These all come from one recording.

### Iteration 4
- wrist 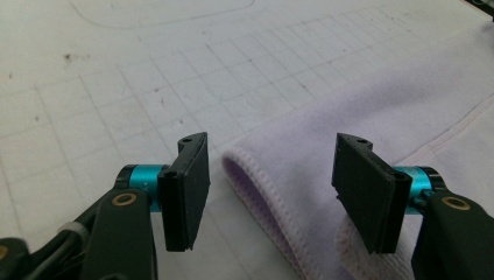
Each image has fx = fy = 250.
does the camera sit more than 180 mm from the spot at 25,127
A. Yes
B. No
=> B
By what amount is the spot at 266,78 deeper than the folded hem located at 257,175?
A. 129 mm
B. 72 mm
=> B

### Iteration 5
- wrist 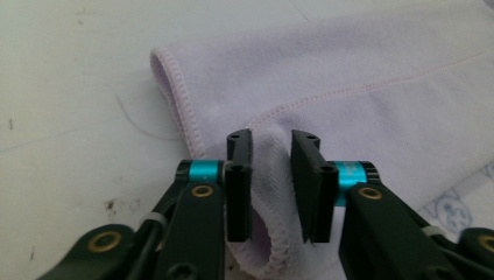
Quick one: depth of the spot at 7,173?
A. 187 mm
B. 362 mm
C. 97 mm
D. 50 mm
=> C
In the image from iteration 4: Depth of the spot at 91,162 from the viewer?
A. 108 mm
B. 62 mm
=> A

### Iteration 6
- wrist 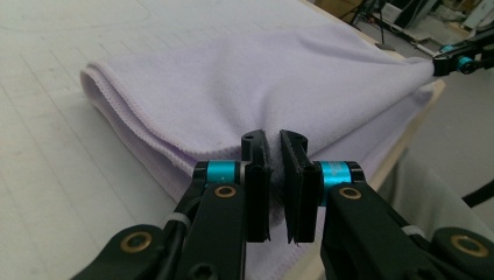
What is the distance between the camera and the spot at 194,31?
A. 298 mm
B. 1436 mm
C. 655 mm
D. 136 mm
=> A
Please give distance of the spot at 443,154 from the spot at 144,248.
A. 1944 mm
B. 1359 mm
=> A
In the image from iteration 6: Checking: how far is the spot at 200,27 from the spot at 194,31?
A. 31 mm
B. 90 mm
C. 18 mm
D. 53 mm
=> C
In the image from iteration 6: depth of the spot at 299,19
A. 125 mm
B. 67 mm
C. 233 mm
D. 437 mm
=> D

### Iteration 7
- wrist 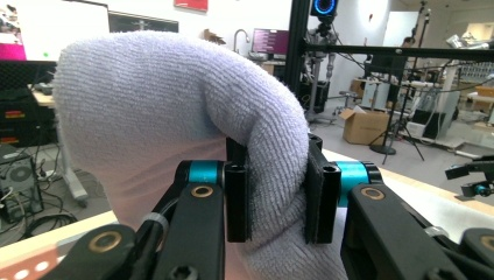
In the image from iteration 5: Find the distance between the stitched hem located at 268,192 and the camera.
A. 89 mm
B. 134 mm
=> A

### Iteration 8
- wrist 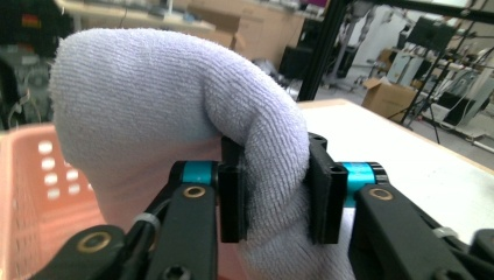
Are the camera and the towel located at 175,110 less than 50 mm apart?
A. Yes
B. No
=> B
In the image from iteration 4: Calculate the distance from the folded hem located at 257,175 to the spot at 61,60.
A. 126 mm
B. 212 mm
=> A
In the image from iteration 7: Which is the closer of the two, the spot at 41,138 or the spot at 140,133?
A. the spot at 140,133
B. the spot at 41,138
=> A
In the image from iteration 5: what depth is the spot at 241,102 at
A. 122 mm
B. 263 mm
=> A
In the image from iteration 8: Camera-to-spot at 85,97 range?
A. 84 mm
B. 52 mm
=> A
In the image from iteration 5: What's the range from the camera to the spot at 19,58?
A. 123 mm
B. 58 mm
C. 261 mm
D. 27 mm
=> A
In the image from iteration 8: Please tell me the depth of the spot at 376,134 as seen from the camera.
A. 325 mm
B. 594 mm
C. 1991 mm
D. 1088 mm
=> B
